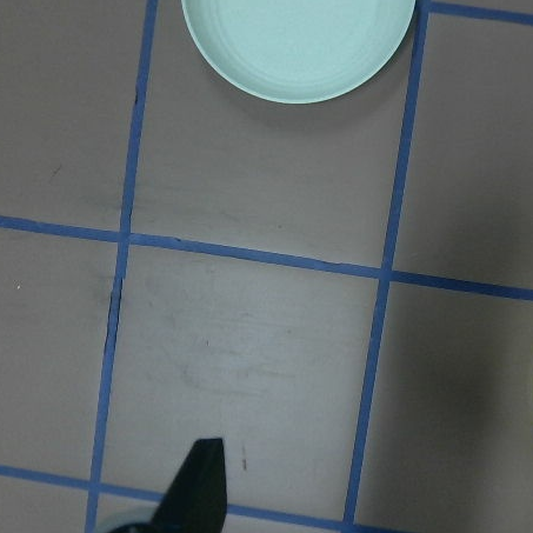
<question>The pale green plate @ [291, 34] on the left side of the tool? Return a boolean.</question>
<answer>True</answer>
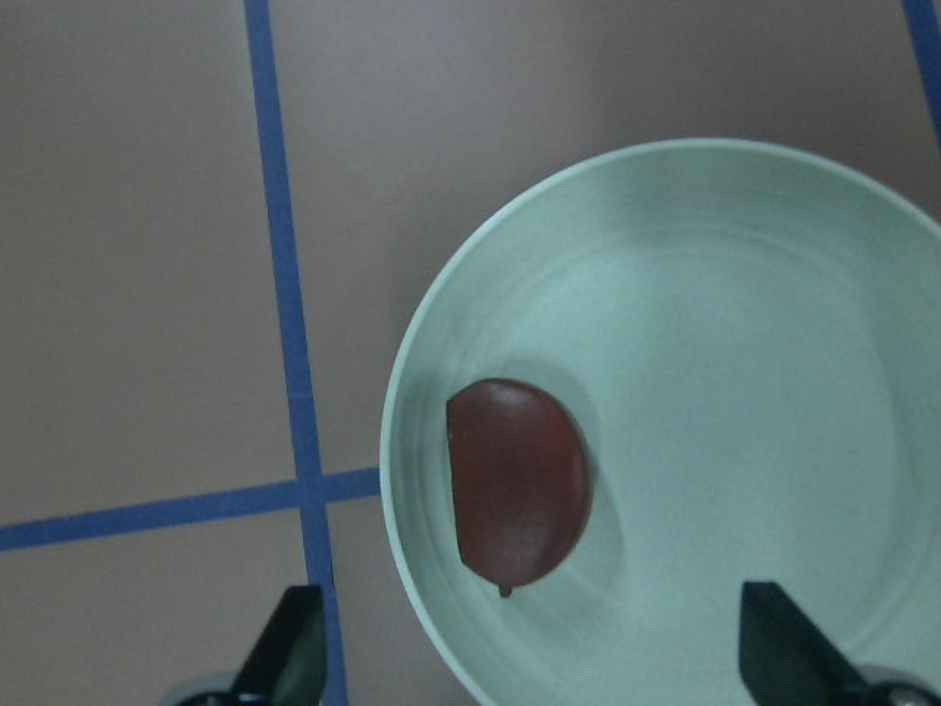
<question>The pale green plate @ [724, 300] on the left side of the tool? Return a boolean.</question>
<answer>False</answer>
